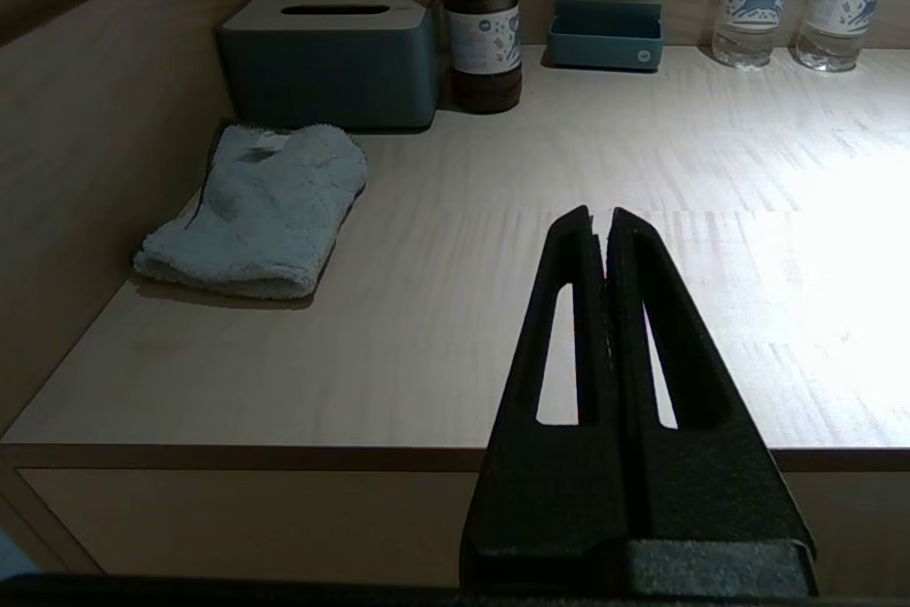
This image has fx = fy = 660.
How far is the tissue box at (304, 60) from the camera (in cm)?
51.7
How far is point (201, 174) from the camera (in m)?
0.491
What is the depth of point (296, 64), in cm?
51.5
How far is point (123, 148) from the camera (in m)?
0.397
